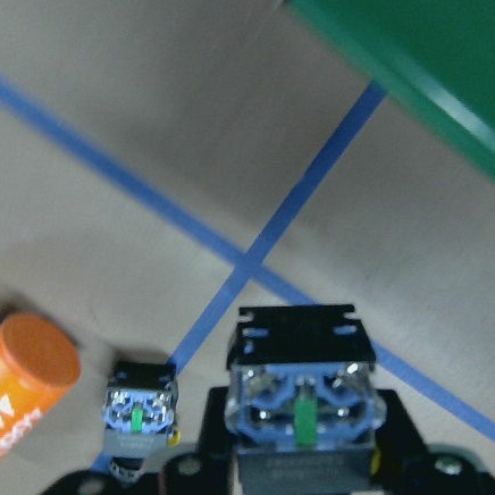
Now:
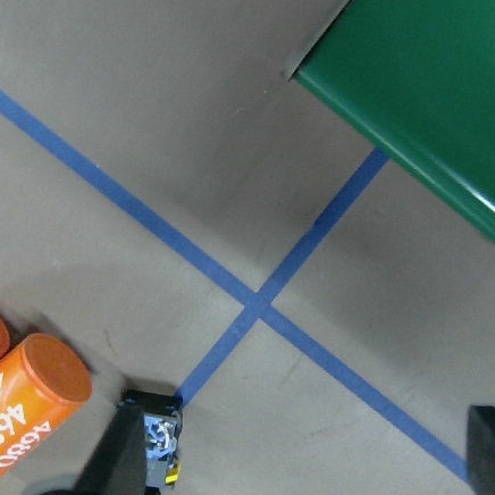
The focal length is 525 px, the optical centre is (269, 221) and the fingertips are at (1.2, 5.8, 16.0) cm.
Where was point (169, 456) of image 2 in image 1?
[167, 428]
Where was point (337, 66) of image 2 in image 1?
out of view
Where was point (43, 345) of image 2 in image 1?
[23, 329]
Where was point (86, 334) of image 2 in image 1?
[68, 307]
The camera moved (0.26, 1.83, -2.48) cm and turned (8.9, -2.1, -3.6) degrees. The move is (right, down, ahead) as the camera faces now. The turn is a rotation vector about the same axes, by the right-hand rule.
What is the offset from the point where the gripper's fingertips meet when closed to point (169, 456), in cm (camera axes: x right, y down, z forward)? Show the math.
In image 1: (167, 428)
Lens distortion: small
Without the rotation = (167, 428) rotated by (-8.9, 2.1, 3.6) degrees = (163, 520)
Disparity in y = 520 - 456 = 64 px
Pixels from centre = 520 - 221 = 299 px
Depth = (focal length · move down - pixels from centre · move ahead) / disparity = (525 · 1.83 - 299 · (-2.48)) / 64 = (960.75 - (-741.52)) / 64 = 1702.27 / 64 = 26.6 cm
Right of the camera = (x - centre x) · depth / focal length = (169 - 269) · 26.6 / 525 = -5.1 cm
Down from the camera = (y - centre y) · depth / focal length = (456 - 221) · 26.6 / 525 = 11.9 cm
From the fingertips = (right, down, depth) - fingertips = (-5.1, 11.9, 26.6) - (1.2, 5.8, 16.0) = (-6.3, 6.1, 10.6) cm
Is that point where the fingertips would close? no
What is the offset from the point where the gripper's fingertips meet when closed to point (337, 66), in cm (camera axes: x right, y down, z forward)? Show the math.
In image 1: out of view, so can't triangulate
Estimated depth ≈ 21.5 cm
Right of the camera = (x - centre x) · depth / focal length = (337 - 269) · 21.5 / 525 = 2.8 cm
Down from the camera = (y - centre y) · depth / focal length = (66 - 221) · 21.5 / 525 = -6.3 cm
From the fingertips = (right, down, depth) - fingertips = (2.8, -6.3, 21.5) - (1.2, 5.8, 16.0) = (1.6, -12.1, 5.5) cm
Is that point where the fingertips would close? no
